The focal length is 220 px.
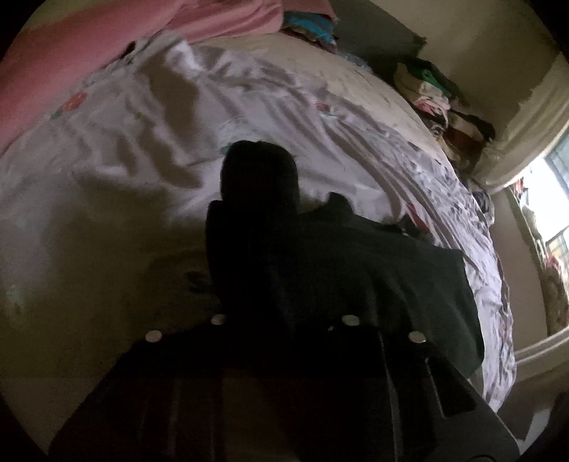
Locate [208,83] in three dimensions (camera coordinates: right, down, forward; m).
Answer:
(-0.100, -0.188, 0.231)

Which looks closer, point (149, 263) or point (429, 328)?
point (149, 263)

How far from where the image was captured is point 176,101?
0.703 feet

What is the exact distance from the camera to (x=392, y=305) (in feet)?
0.550

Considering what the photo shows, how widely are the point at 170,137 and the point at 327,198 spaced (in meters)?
0.170

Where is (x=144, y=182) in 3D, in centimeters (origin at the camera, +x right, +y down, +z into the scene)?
(-10.4, -3.2, 13.7)

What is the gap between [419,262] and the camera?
228 mm

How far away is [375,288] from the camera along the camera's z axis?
17.3 cm

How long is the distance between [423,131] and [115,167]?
3.880 feet

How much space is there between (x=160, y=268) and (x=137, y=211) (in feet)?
0.145

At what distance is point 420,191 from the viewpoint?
374 millimetres

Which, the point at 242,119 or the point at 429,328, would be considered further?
the point at 242,119

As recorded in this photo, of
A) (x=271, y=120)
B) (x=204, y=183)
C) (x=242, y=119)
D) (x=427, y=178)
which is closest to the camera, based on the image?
(x=204, y=183)

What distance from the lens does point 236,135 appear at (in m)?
0.213

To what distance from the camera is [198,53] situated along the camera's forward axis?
0.326m

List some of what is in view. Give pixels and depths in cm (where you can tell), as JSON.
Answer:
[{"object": "window", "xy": [548, 198]}, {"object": "pink blanket", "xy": [89, 60]}, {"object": "small dark garment", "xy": [373, 269], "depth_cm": 18.2}, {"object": "pale bedsheet", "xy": [117, 160], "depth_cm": 15.5}]

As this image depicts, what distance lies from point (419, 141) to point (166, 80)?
0.838 m

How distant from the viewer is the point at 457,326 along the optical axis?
0.637 feet
